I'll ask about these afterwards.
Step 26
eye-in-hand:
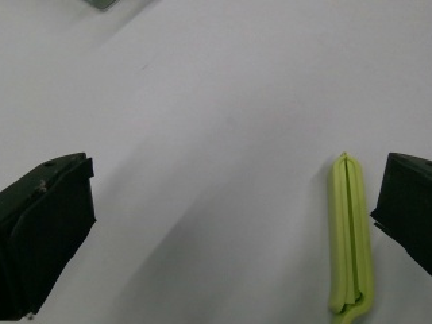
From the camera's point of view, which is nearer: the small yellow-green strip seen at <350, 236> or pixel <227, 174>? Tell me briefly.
The small yellow-green strip seen at <350, 236>, I think.
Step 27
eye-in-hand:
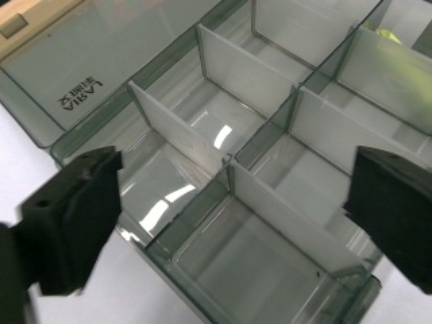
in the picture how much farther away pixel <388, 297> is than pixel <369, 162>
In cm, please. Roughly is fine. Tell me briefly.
5 cm, approximately.
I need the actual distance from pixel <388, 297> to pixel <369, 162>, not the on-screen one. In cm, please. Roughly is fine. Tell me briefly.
Estimated: 9 cm.
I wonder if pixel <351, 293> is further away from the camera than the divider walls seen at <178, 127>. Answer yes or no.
no
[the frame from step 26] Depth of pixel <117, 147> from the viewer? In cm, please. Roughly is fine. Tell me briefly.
Roughly 14 cm.
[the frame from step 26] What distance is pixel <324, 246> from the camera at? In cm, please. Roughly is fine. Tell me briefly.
Somewhere near 11 cm.
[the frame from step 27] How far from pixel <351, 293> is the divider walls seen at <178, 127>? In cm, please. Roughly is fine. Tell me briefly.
That's roughly 10 cm.
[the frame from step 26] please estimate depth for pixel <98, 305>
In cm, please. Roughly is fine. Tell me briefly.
I'd say 11 cm.
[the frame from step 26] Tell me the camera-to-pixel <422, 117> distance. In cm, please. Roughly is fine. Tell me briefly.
I'd estimate 13 cm.
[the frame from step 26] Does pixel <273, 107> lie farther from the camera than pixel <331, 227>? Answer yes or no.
yes
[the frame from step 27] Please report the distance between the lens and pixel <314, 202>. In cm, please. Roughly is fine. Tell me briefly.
Depth: 15 cm.
